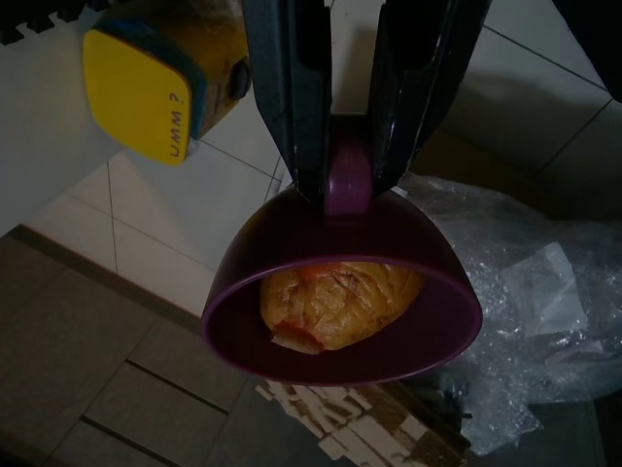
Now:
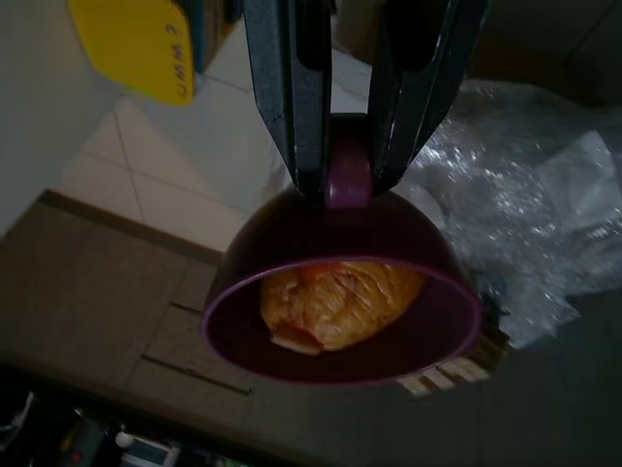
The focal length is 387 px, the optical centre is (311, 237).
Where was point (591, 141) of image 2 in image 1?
[554, 252]
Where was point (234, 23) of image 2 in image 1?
[236, 100]
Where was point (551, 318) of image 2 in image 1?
[514, 426]
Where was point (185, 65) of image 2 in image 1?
[181, 130]
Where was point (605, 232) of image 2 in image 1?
[567, 341]
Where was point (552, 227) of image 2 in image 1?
[516, 330]
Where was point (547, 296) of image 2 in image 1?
[511, 402]
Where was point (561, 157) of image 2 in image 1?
[526, 263]
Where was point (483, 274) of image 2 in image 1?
[447, 371]
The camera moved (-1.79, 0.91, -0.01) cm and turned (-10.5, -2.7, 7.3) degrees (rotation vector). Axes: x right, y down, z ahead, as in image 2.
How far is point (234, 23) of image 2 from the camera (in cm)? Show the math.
Match in image 1: (236, 100)
Lens distortion: small
Corrected for the turn = (236, 100) rotated by (10.5, 2.7, -7.3) degrees = (226, 26)
Disparity in x = 226 - 234 = -8 px, too small to triangulate
Depth by eye: about 94.8 cm
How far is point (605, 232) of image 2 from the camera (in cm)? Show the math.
Match in image 1: (567, 341)
Lens distortion: small
Corrected for the turn = (567, 341) rotated by (10.5, 2.7, -7.3) degrees = (594, 236)
Disparity in x = 594 - 605 = -11 px
Pixels from centre = 594 - 311 = 283 px
Depth = (focal length * move right - pixels from centre * move ahead) / disparity = (387 * (-1.79) - 283 * (-0.01)) / (-11) = (-692.73 - (-2.83)) / (-11) = -689.9 / (-11) = 62.7 cm
